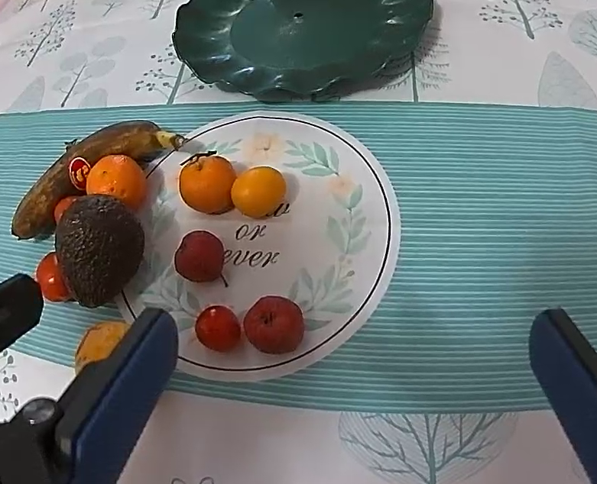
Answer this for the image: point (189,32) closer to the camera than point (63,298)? Nope.
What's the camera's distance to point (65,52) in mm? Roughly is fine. 457 mm.
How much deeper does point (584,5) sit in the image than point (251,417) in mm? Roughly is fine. 115 mm.
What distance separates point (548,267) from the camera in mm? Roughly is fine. 267 mm.
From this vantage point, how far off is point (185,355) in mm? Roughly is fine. 281 mm.
